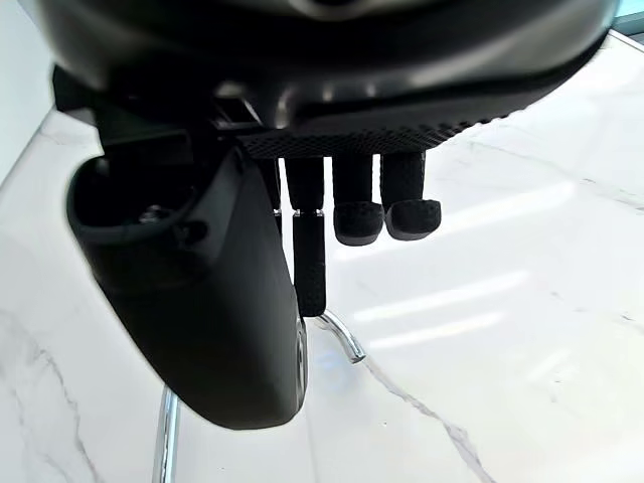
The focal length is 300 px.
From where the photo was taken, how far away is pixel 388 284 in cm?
43.9

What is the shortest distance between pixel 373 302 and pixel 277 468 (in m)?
0.224

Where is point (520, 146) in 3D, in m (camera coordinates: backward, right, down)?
(-0.564, 0.358, -0.183)

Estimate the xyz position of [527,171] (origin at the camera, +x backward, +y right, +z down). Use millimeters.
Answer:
(-526, 346, -127)

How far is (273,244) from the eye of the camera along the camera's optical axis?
0.068 m

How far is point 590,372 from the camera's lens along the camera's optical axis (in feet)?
1.101

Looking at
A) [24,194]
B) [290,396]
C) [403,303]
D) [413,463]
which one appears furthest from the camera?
[24,194]

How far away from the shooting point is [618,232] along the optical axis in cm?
43.3

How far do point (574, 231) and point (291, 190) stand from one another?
19.40 inches

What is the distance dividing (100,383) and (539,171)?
0.759m

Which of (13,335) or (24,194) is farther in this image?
(24,194)

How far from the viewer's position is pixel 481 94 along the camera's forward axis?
5.4 centimetres

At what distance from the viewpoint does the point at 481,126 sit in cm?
61.4

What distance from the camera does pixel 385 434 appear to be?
33.2cm

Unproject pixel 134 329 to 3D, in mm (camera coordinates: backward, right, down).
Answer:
(-52, -33, 15)

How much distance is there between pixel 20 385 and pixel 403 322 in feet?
1.842

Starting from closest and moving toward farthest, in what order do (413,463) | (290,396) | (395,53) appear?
1. (395,53)
2. (290,396)
3. (413,463)

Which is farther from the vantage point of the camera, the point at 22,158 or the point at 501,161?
the point at 22,158

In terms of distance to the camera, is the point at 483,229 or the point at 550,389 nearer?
the point at 550,389

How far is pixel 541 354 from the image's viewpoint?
1.164ft

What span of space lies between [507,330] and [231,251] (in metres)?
0.416

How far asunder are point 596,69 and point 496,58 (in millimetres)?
923

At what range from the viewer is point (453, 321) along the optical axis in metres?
0.394
